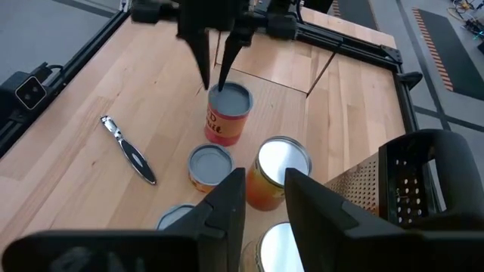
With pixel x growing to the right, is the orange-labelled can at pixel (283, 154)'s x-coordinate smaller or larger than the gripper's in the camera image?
Larger.
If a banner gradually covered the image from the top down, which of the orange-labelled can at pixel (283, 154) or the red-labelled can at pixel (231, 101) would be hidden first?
The red-labelled can.
